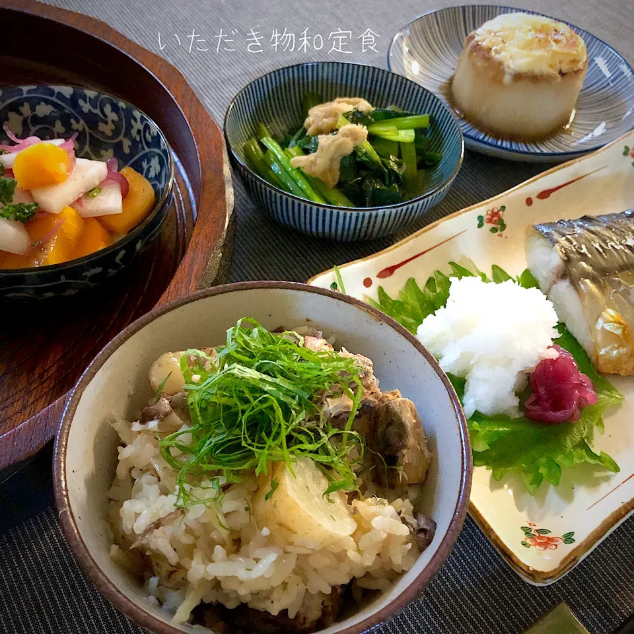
What's the difference between how far the blue patterned bowl at (x=288, y=115) is and how far the red onion pickle at (x=559, y=390) is from the camera? 0.087 m.
What distance separates the green herb garnish at (x=506, y=430) from the camera? 0.305 m.
Length of the straight line joining the blue patterned bowl at (x=288, y=115) and the red onion pickle at (x=559, y=390)? 0.181 m.
Kindly provide the distance between the green herb garnish at (x=506, y=430) and pixel (x=90, y=69). 0.226 m.
